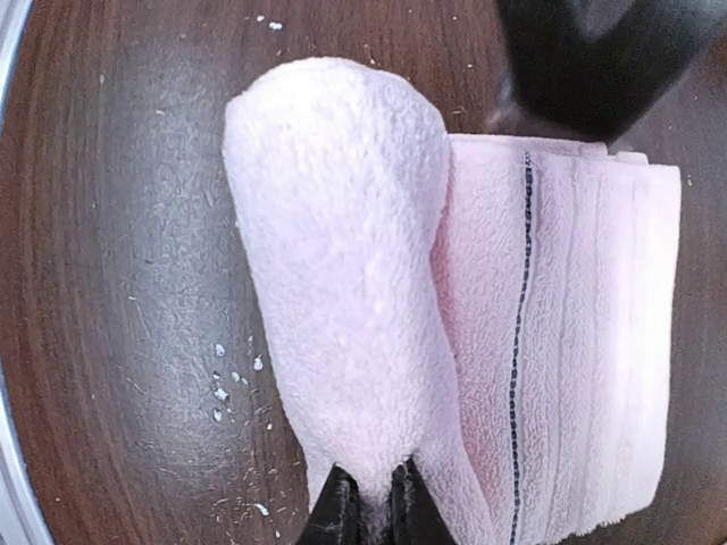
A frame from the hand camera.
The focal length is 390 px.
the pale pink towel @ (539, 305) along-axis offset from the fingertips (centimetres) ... 5
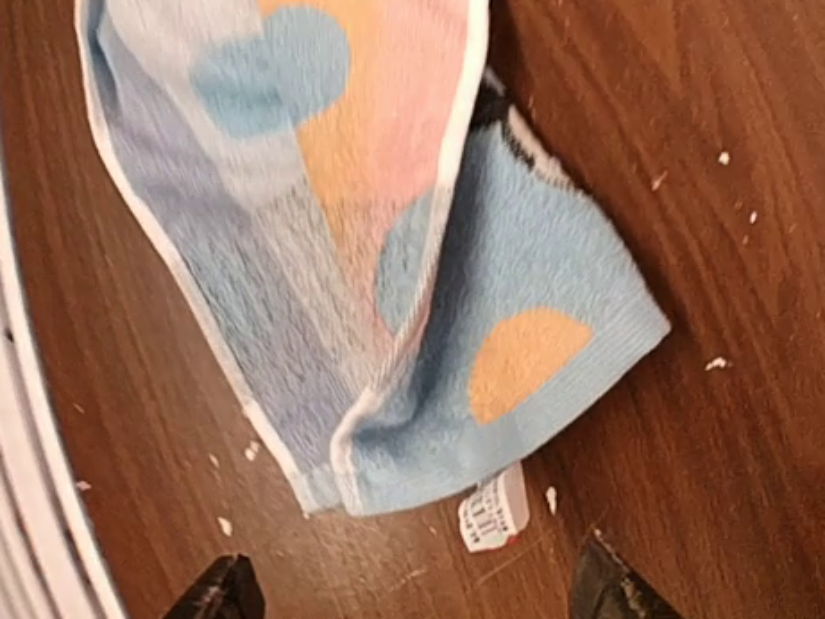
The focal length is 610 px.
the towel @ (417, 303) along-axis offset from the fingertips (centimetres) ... 8
